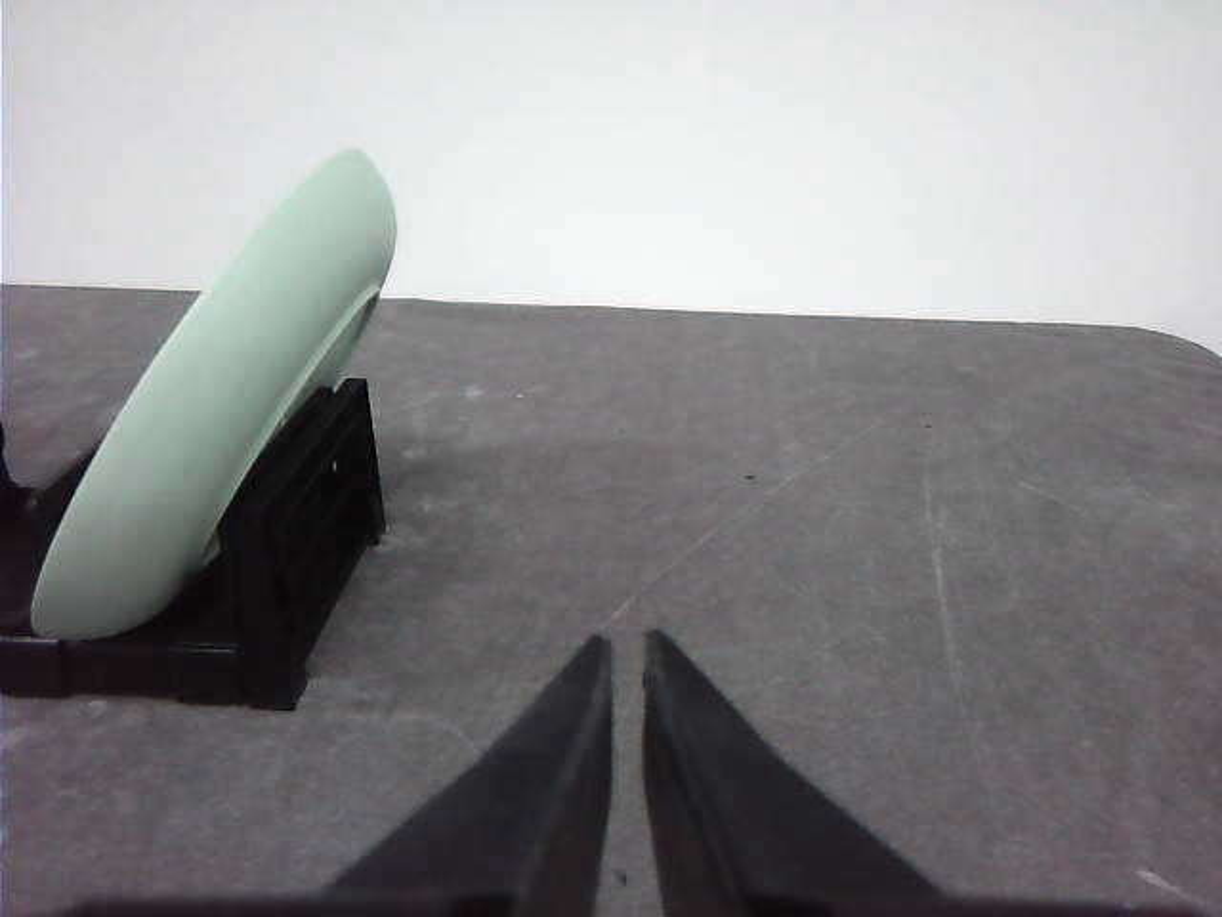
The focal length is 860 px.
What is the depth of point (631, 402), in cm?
54.6
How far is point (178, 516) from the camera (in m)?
0.240
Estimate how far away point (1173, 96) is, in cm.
63.9
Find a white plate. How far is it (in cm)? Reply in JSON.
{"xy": [270, 335], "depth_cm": 23.7}
